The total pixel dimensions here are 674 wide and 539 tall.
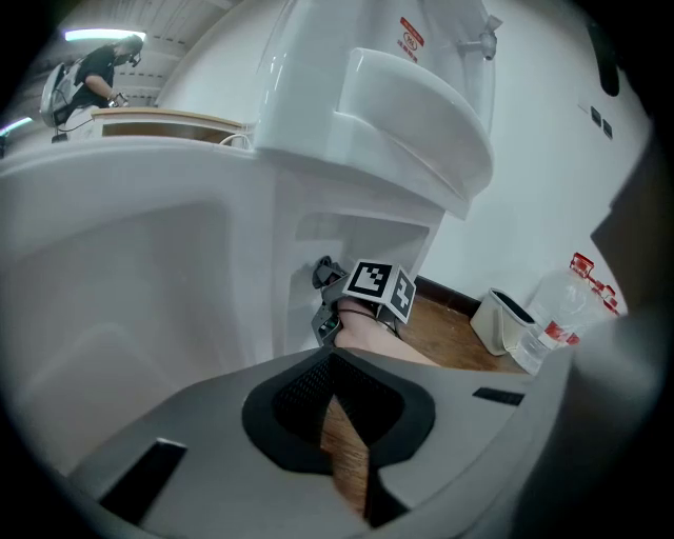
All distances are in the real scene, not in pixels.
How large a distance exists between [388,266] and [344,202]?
0.360 ft

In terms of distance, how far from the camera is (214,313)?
7.3 cm

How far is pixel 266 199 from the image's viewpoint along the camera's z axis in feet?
0.24

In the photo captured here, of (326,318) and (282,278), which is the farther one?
(326,318)

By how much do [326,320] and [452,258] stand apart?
2.194 ft

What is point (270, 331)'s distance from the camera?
0.13 metres

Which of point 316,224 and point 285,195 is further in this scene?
point 316,224

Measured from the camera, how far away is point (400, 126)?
2.38 inches

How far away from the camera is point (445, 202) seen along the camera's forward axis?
135 mm

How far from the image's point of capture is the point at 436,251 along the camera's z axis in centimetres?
64.1

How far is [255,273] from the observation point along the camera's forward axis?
8.7 centimetres

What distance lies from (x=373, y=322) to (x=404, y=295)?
0.06 m

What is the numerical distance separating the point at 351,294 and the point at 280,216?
0.467ft

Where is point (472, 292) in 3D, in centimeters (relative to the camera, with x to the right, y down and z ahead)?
(66.3, 11.8, 62.8)

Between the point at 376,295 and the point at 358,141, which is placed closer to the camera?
the point at 358,141

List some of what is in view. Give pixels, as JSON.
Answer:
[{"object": "small white bin", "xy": [504, 318]}]

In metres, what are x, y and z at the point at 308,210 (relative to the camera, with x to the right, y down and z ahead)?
(-0.020, -0.042, 0.111)

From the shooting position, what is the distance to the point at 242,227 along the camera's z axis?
6.7 cm
